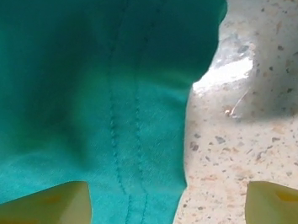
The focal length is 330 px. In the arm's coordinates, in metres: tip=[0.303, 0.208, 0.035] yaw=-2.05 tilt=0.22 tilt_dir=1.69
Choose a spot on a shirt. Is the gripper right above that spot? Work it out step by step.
Shirt: at (19, 38)
Going straight down, the gripper lands at: (172, 175)
Error right in the image ≈ -0.034 m
Error up in the image ≈ 0.046 m
Image right, in the arm's axes = (cos(yaw), sin(yaw)) = (cos(-2.05), sin(-2.05)) = (-0.461, -0.887)
Image up, in the arm's axes = (-sin(yaw), cos(yaw)) = (0.887, -0.461)
Move = error right * image right + error up * image up = -0.034 * (-0.461, -0.887) + 0.046 * (0.887, -0.461) = (0.056, 0.009) m
Target = tip + move = (0.303, 0.208) + (0.056, 0.009) = (0.359, 0.217) m
Length of the move = sqrt(0.056^2 + 0.009^2) = 0.057 m
Lined up (within 0.02 m)? 0.057 >= 0.02, so no
